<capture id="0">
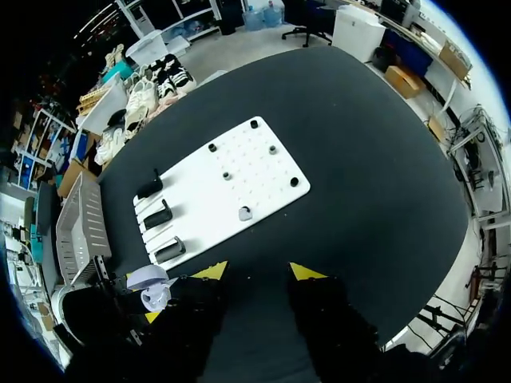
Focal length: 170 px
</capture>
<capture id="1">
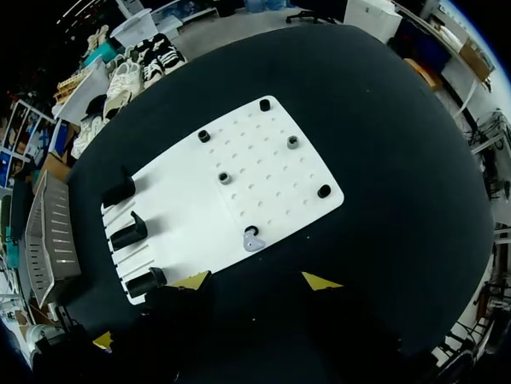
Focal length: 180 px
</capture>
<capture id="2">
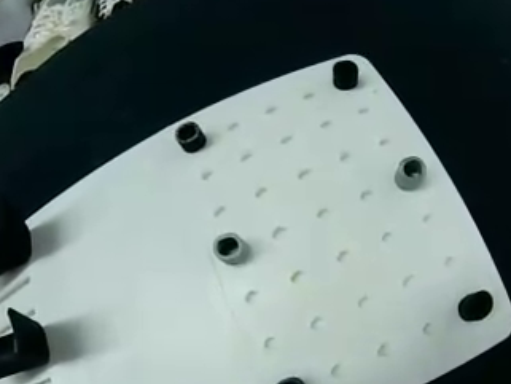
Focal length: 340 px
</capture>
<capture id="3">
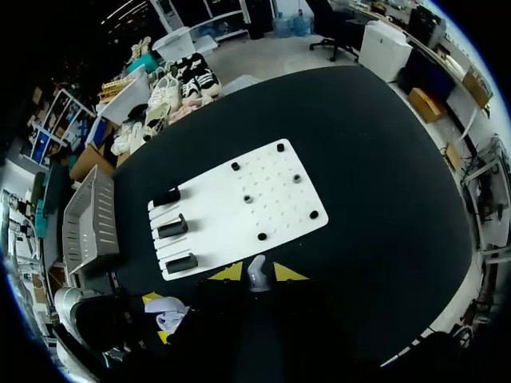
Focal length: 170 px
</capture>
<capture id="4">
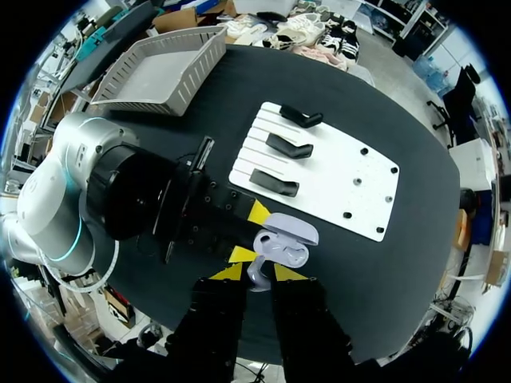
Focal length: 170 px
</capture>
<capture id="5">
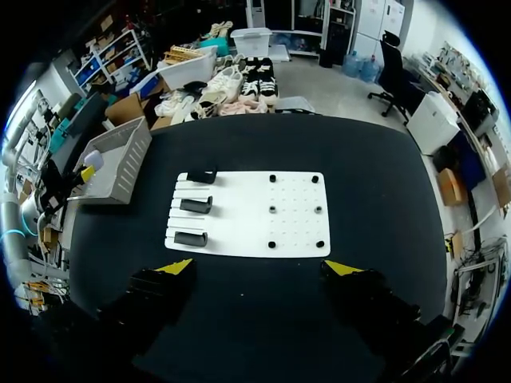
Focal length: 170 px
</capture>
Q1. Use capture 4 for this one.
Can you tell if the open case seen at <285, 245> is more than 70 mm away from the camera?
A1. yes

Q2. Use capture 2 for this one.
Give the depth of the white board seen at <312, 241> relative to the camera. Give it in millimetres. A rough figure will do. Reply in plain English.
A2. About 133 mm.

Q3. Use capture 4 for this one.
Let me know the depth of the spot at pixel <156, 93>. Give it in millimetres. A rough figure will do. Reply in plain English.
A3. 231 mm from the camera.

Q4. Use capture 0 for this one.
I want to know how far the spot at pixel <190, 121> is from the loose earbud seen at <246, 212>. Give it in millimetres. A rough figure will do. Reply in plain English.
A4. It comes to 241 mm.

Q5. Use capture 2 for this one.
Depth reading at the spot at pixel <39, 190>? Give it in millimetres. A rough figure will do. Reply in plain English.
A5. About 196 mm.

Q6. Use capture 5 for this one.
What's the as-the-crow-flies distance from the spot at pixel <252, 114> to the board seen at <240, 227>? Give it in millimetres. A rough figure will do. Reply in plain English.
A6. Around 296 mm, point to point.

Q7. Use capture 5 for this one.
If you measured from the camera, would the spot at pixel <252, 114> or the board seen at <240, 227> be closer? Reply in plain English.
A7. the board seen at <240, 227>

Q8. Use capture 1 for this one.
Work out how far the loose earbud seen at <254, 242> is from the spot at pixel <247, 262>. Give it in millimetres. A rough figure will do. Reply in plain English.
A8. My estimate is 47 mm.

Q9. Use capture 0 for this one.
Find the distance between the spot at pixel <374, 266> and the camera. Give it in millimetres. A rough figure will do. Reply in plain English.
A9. 206 mm from the camera.

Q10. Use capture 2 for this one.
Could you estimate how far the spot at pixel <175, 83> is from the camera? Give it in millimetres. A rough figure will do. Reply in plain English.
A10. I'd estimate 198 mm.

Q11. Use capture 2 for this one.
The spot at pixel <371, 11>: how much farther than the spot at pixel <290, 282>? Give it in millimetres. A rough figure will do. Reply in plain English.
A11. The spot at pixel <371, 11> is 66 mm farther back.

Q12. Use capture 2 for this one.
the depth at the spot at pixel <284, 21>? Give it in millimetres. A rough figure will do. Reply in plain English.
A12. I'd say 203 mm.

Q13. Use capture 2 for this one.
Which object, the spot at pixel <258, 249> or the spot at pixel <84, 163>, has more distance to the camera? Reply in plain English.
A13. It's the spot at pixel <84, 163>.

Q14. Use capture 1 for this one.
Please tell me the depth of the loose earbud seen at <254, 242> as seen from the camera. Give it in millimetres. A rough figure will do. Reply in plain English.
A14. I'd say 138 mm.

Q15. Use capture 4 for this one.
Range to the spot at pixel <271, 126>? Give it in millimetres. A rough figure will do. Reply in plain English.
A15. Roughly 264 mm from the viewpoint.

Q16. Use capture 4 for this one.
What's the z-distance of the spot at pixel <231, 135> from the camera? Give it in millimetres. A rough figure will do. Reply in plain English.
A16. I'd estimate 274 mm.

